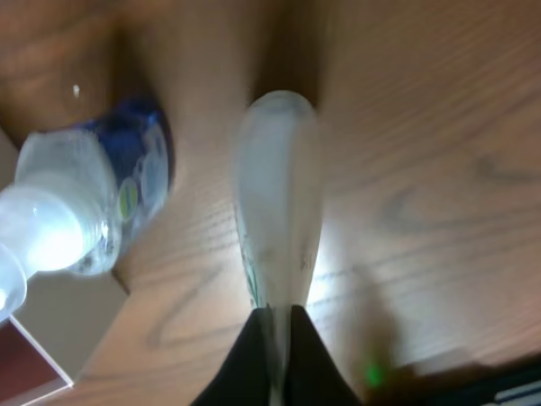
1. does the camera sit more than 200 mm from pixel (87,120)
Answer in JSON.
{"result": true}
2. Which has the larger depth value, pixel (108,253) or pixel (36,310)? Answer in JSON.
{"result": "pixel (36,310)"}
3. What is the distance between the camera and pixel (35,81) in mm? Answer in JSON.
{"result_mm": 255}
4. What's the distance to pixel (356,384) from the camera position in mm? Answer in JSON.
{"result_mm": 345}
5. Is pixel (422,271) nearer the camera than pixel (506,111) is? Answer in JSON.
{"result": false}
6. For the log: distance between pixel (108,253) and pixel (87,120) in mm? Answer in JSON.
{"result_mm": 123}
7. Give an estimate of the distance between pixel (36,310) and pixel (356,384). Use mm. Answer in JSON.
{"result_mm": 276}
